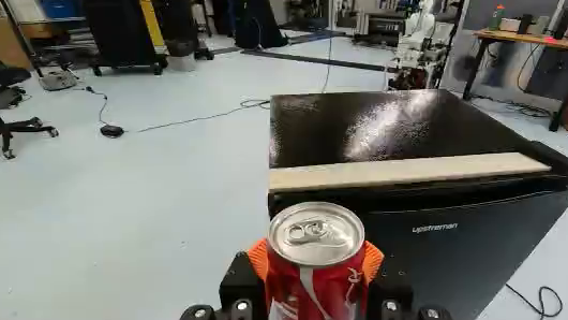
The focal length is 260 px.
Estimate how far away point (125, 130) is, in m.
2.25
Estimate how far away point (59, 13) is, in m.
3.68
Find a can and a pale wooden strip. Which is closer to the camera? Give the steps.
Can: pixel (312, 315), depth ≈ 14.8 cm
Pale wooden strip: pixel (491, 164), depth ≈ 39.5 cm
Compare the depths: 14.8 < 39.5
Answer: can
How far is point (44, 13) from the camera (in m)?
3.59
